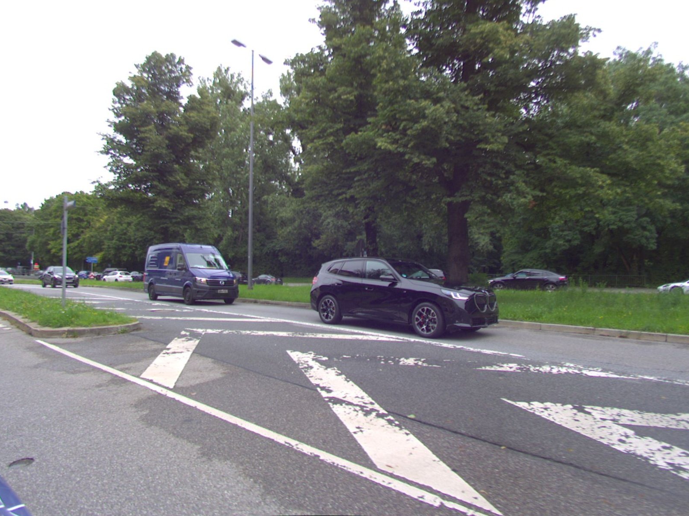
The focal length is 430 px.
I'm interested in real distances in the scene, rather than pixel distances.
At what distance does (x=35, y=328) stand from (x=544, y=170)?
47.2 feet

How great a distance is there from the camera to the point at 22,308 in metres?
10.9

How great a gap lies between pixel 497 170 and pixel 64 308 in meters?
12.5

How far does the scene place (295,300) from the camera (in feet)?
57.1

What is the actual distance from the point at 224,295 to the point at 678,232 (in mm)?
35731

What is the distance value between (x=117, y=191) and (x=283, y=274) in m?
34.7

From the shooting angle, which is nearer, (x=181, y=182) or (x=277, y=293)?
(x=277, y=293)

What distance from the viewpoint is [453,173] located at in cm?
1731

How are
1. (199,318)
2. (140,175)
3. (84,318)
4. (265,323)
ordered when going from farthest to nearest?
(140,175)
(199,318)
(265,323)
(84,318)

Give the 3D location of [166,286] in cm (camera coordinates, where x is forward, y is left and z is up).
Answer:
(1796, 765, -119)

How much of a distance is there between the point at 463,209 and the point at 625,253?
30.4m

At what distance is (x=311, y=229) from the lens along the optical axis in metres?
51.2

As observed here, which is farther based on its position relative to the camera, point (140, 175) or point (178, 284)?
point (140, 175)

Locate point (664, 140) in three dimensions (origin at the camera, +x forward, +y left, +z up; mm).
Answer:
(13166, -9393, 3376)

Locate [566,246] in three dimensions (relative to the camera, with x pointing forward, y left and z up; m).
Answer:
(35.71, -17.82, 0.94)

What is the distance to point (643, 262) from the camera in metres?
37.9

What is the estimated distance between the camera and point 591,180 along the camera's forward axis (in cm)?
1289

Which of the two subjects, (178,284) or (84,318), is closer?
(84,318)

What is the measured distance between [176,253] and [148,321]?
7.51m

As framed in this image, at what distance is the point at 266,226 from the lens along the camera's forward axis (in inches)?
2501

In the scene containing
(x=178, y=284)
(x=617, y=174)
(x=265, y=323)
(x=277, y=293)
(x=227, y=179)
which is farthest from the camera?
(x=227, y=179)

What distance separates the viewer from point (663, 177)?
13967 millimetres

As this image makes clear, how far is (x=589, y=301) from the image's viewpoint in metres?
14.6
